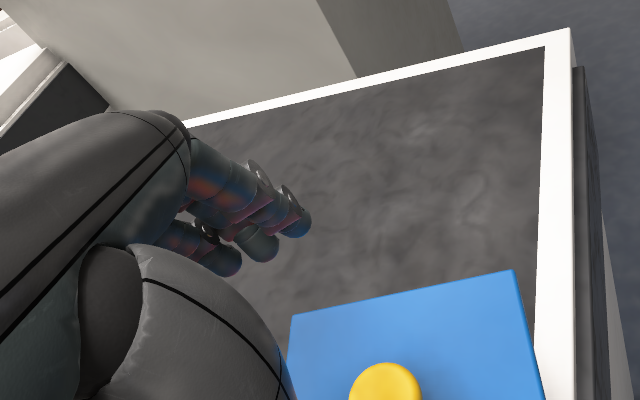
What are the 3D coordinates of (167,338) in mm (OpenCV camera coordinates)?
(-25, 23, 84)

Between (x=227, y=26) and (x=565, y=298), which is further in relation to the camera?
(x=227, y=26)

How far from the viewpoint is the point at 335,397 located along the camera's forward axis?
26.4 cm

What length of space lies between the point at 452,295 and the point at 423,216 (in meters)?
0.15

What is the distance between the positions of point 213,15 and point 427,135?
82.2cm

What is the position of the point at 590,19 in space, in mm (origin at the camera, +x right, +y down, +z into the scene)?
(1040, -694, 1925)

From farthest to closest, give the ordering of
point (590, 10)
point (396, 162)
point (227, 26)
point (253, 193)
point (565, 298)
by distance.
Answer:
point (590, 10) → point (227, 26) → point (396, 162) → point (565, 298) → point (253, 193)

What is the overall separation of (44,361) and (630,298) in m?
1.41

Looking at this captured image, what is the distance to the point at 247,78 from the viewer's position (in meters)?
1.26

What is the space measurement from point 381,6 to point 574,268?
112.7 centimetres

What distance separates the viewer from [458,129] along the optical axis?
0.47 meters

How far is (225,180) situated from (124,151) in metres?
0.06

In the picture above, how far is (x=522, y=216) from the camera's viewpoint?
14.65 inches

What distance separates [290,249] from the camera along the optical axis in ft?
1.54

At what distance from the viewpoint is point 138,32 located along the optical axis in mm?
1242

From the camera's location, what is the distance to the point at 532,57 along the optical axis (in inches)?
18.91

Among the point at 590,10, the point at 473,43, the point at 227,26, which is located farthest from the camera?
the point at 473,43

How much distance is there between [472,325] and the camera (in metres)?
0.25

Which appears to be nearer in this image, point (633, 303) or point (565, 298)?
point (565, 298)

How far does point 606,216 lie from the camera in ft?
4.52

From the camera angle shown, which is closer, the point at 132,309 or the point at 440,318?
the point at 132,309

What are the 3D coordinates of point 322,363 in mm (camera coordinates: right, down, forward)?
(1, 92, 281)

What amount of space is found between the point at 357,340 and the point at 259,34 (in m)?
0.99
